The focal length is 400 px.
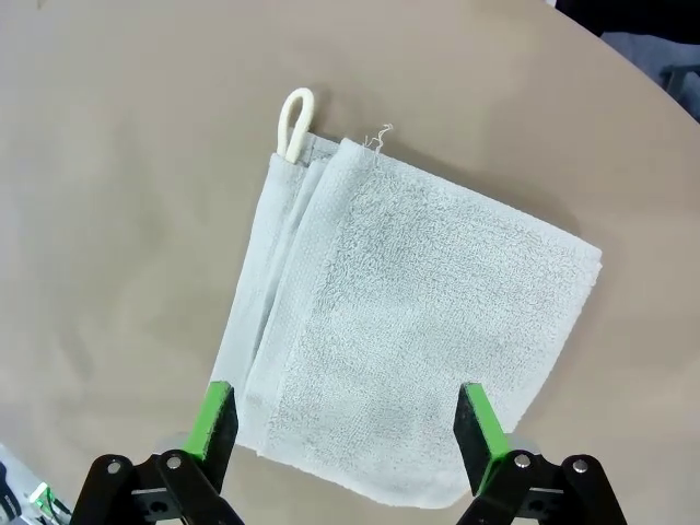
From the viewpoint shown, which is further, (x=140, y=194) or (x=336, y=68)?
(x=140, y=194)

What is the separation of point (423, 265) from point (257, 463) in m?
0.18

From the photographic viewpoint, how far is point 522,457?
8.6 cm

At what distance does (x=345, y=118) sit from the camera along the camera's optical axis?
0.630ft

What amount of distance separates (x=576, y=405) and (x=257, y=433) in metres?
0.21

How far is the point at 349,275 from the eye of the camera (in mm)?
211

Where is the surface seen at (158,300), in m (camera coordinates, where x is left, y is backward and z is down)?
(0.124, -0.232, 0.019)

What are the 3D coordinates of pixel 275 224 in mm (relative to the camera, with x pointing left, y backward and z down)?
(42, -210, -25)

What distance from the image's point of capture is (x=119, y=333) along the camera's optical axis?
244 millimetres

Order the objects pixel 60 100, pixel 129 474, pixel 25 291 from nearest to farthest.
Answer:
pixel 129 474 → pixel 60 100 → pixel 25 291

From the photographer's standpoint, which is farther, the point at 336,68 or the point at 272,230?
the point at 272,230

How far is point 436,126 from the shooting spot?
0.19 meters

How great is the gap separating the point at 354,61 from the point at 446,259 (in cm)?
11.4

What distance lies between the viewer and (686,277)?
0.612 ft

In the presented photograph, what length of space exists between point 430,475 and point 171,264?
215mm

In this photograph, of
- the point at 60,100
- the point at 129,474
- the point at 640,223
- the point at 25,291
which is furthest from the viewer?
the point at 25,291

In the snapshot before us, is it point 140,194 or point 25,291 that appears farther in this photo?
point 25,291

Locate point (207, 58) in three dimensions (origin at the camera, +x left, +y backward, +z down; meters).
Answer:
(0.082, -0.191, -0.119)

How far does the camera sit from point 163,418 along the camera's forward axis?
258 millimetres

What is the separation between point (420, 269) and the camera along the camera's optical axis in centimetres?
20.5

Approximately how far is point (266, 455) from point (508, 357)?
0.559 feet

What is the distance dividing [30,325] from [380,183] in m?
0.31

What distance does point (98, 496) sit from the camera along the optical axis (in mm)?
68
